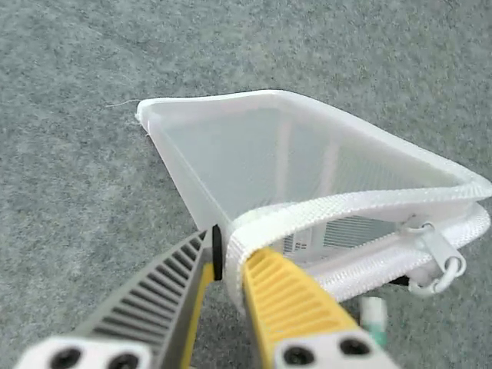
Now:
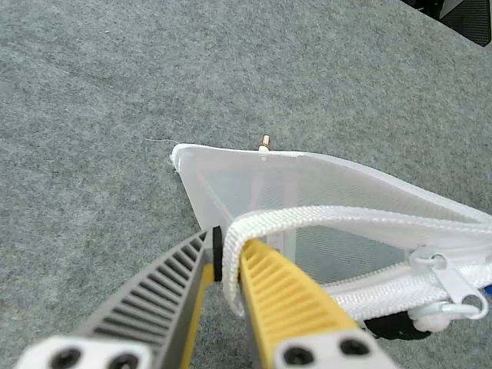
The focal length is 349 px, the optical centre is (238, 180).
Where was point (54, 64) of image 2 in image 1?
[86, 23]
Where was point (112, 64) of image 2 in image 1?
[148, 26]
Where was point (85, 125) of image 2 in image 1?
[116, 94]
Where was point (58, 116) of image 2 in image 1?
[88, 82]
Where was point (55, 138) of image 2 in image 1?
[85, 106]
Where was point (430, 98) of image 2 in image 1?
out of view
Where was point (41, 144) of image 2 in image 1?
[71, 111]
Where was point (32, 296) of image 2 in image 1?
[57, 266]
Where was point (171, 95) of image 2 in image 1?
[208, 66]
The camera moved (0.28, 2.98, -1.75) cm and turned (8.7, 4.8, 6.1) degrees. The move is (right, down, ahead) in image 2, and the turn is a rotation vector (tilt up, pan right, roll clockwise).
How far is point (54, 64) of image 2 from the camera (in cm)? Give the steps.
Same point in image 1: (86, 23)
Lens distortion: small
Corrected for the turn = (86, 23) rotated by (-8.7, -4.8, -6.1) degrees = (46, 96)
Disparity in y = 96 - 64 = 32 px
Pixels from centre = 96 - 180 = -84 px
Depth = (focal length * move down - pixels from centre * move ahead) / disparity = (349 * 2.98 - (-84) * (-1.75)) / 32 = (1040.02 - 147) / 32 = 893.02 / 32 = 27.9 cm
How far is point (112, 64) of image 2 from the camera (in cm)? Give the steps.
Same point in image 1: (148, 26)
Lens distortion: small
Corrected for the turn = (148, 26) rotated by (-8.7, -4.8, -6.1) degrees = (109, 94)
Disparity in y = 94 - 64 = 30 px
Pixels from centre = 94 - 180 = -86 px
Depth = (focal length * move down - pixels from centre * move ahead) / disparity = (349 * 2.98 - (-86) * (-1.75)) / 30 = (1040.02 - 150.5) / 30 = 889.52 / 30 = 29.7 cm
